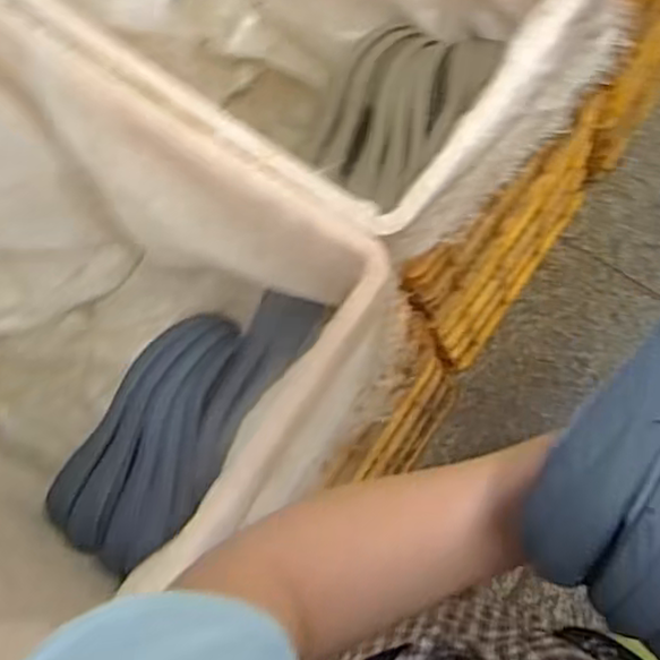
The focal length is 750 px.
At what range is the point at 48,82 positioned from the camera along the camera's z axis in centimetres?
81.7

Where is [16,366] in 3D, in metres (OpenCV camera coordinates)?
(-0.398, 0.036, 1.130)

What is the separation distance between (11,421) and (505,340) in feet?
2.62

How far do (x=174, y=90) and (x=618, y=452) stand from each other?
0.59 meters

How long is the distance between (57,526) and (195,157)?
0.51 m

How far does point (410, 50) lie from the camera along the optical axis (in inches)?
40.84

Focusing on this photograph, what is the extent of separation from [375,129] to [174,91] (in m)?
0.35

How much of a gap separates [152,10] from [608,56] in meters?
0.60

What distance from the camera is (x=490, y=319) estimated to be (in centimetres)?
141.0

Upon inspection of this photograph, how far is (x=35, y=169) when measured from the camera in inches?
37.41

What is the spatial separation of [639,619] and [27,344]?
3.294ft

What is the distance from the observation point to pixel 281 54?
43.67 inches

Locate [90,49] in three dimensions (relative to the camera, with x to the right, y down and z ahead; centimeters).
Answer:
(-23.7, -28.9, 79.8)

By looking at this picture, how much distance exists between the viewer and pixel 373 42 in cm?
106.3

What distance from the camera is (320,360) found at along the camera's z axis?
680 millimetres

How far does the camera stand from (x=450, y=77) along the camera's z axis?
103.0 centimetres

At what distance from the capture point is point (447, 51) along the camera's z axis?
3.440ft

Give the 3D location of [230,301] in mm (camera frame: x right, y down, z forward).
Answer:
(-127, -45, 1088)
